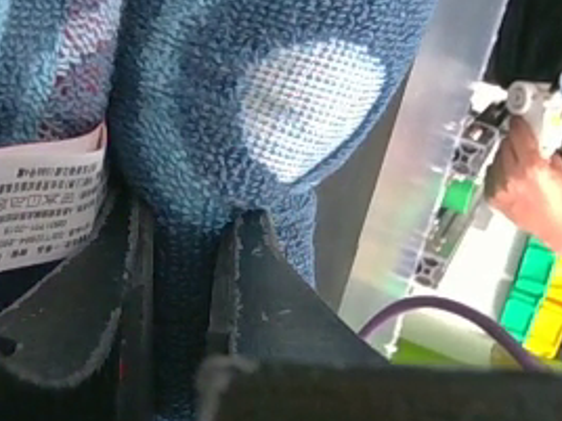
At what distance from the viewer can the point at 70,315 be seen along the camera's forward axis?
87 mm

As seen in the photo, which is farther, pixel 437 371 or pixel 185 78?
pixel 185 78

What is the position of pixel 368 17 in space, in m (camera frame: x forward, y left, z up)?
(0.117, -0.013, 0.028)

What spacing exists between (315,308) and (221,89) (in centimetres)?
4.1

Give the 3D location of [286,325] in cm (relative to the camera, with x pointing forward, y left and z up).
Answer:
(8.5, 0.0, -1.1)

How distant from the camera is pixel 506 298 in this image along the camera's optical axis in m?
2.315

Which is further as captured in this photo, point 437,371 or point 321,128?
point 321,128

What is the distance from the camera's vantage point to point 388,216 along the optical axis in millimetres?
531

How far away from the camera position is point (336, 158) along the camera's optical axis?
13.6 cm

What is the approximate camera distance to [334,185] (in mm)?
350

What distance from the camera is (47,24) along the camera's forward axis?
10.1 cm

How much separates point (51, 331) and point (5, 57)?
0.035 meters

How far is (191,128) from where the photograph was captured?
120mm

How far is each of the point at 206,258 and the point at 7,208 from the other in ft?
0.095

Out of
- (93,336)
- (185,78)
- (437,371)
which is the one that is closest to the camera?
(437,371)

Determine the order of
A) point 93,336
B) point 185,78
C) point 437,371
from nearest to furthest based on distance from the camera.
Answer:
point 437,371 < point 93,336 < point 185,78

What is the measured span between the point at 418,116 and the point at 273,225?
0.382 metres

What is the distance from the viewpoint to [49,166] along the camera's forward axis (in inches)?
4.22

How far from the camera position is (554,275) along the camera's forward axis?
7.501 ft

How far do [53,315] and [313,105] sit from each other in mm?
54

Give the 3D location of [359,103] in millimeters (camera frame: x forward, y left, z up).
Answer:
(128, -12, 17)

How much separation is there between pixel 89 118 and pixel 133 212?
17mm
